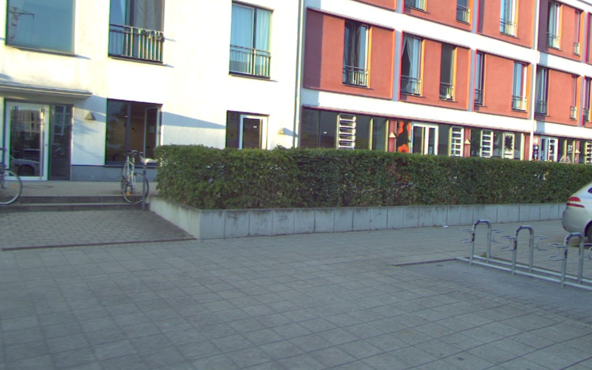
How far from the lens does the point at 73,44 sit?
13.4 m

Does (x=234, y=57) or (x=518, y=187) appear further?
(x=234, y=57)

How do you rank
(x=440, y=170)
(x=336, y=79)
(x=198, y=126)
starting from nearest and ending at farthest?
(x=440, y=170) < (x=198, y=126) < (x=336, y=79)

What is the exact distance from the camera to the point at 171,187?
10038 millimetres

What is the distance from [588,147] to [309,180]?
86.6ft

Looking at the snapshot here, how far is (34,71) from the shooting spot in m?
12.9

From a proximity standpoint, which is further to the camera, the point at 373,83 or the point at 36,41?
the point at 373,83

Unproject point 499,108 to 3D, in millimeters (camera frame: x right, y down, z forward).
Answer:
(10118, -3648, 24786)

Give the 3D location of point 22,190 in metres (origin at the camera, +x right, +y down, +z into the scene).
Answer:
(-5.81, 0.12, 10.26)

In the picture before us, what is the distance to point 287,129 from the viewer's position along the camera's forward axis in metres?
17.6

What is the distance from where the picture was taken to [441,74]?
2583 cm

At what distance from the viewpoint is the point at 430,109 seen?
21.9 meters

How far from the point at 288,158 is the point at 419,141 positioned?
1719cm

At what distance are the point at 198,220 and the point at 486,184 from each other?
27.2 feet

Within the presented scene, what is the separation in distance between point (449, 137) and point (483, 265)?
56.1 feet

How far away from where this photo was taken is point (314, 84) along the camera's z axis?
59.9ft

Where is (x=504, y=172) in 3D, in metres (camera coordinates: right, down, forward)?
(5.70, -0.35, 13.72)

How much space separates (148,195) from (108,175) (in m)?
4.12

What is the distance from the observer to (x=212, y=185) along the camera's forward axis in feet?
29.2

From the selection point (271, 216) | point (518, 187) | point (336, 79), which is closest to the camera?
point (271, 216)

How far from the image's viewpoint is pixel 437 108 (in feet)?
72.8

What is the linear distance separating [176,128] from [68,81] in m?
3.35

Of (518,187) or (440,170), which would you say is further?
(518,187)
